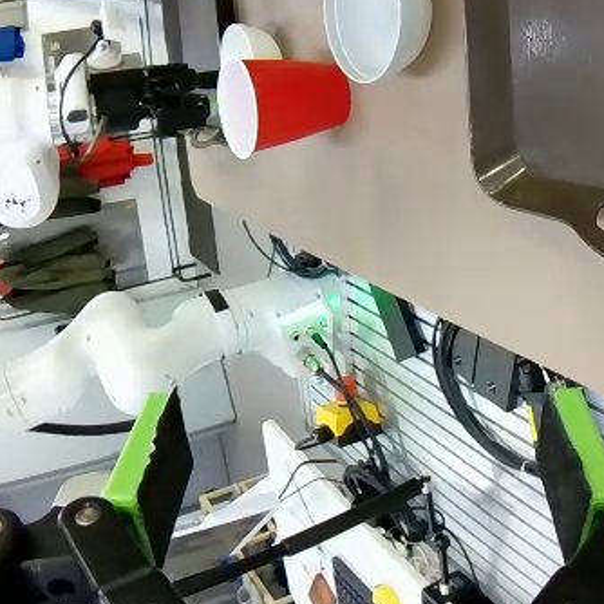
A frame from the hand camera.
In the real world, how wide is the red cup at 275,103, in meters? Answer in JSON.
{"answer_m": 0.077}
